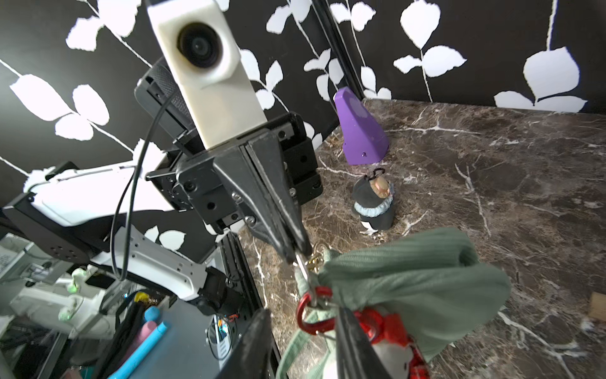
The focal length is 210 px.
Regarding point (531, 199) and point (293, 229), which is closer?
point (293, 229)

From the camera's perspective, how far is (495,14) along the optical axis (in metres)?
0.389

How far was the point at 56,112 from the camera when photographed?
0.522 meters

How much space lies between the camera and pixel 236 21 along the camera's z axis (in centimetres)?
61.1

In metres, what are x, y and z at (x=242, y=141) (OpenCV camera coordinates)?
(-0.040, -0.035, 0.147)

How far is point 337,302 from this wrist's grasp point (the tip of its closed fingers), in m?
0.032

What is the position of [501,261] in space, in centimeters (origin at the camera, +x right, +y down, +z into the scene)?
(31.1, 9.5, 32.6)

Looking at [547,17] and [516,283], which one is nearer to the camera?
[516,283]

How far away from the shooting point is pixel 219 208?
0.521 ft

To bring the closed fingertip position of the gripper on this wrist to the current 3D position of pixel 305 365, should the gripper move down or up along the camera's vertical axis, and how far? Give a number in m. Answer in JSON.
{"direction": "down", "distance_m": 0.249}

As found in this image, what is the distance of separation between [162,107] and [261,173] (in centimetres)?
11.6

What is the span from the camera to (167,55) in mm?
96

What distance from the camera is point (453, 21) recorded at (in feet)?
1.467

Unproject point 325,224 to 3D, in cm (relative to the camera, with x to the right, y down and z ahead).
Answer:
(6.8, 7.3, 57.1)

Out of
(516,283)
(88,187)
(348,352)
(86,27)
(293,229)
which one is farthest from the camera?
(86,27)

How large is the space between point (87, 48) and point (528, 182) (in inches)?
38.02

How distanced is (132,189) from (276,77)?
615 mm

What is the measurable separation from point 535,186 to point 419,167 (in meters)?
0.193

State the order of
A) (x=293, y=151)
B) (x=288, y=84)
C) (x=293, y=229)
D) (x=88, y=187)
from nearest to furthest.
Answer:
1. (x=293, y=229)
2. (x=293, y=151)
3. (x=88, y=187)
4. (x=288, y=84)

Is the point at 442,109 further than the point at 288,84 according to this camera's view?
No

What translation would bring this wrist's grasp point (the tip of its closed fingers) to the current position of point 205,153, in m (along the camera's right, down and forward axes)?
(-0.067, -0.078, 0.054)

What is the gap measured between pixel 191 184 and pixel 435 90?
27.15 inches

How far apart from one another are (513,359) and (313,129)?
74.9 cm

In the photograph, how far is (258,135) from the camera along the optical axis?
14.5 cm

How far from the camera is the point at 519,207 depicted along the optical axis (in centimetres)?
35.3

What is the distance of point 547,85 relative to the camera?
1.320ft

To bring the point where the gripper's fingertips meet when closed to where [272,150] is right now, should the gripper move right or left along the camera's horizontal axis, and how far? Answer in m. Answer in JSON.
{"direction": "left", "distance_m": 0.019}
